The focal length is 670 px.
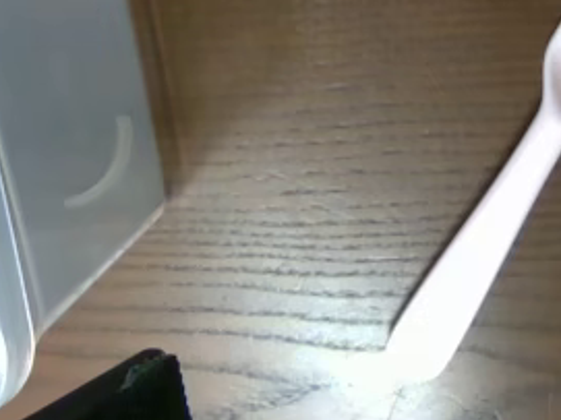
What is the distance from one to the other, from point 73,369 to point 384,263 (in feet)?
0.400

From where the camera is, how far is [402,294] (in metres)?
0.228

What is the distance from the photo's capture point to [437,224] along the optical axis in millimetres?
217

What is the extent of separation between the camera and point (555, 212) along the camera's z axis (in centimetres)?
20.6

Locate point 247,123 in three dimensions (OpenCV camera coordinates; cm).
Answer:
(-1.0, -2.8, 22.3)

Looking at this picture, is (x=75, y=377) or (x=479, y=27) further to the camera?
(x=75, y=377)

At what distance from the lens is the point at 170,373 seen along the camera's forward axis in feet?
0.323

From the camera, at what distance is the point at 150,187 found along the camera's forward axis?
0.781 ft

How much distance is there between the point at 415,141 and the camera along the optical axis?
0.691 feet

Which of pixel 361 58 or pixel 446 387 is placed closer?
pixel 361 58

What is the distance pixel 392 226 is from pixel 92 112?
0.104 metres

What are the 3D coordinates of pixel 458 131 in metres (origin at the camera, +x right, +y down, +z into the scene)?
(0.056, -0.025, 0.206)

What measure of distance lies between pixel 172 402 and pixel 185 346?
15.8cm

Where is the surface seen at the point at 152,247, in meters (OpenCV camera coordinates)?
(-0.042, 0.012, 0.245)

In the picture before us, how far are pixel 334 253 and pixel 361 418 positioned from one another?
0.210ft

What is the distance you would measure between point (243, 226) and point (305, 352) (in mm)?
50

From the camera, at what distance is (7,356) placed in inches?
5.52

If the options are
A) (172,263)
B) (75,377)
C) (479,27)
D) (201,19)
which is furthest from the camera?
(75,377)

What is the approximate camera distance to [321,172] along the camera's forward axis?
0.727 ft

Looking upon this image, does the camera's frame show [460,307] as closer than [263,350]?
Yes

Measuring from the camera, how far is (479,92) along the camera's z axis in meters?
0.201

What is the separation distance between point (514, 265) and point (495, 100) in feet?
0.184

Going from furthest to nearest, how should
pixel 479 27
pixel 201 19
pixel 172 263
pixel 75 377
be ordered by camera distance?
1. pixel 75 377
2. pixel 172 263
3. pixel 201 19
4. pixel 479 27
